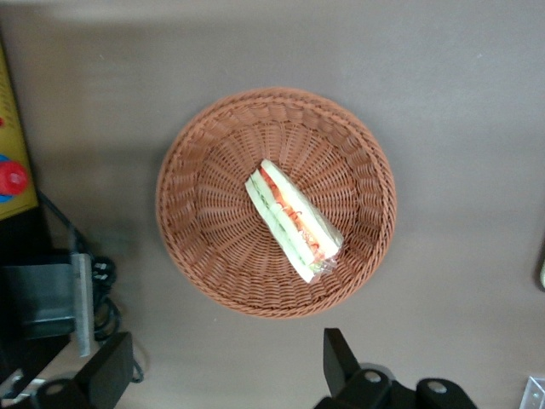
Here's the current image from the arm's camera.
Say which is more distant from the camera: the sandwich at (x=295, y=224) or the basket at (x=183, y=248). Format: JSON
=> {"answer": "basket"}
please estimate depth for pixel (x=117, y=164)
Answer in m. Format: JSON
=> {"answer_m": 0.456}
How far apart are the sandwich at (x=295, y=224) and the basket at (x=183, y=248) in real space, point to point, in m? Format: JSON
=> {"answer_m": 0.164}
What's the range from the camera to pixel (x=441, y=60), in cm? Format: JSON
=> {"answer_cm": 39.6}
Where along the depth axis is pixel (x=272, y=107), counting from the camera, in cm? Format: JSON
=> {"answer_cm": 38.4}
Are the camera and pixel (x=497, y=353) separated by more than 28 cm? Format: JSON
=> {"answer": true}
